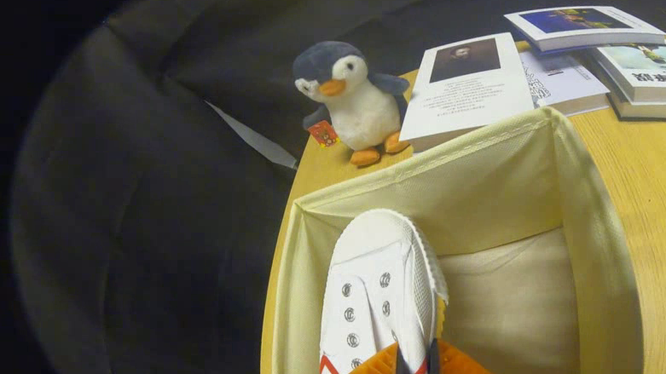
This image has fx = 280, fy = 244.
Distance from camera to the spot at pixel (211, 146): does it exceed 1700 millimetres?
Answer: No.
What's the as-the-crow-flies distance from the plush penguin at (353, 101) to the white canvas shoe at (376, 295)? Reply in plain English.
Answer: Straight line: 334 millimetres.
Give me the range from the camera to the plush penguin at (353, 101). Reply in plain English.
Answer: It's 398 millimetres away.
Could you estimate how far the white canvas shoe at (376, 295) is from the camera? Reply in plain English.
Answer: Depth: 138 millimetres.
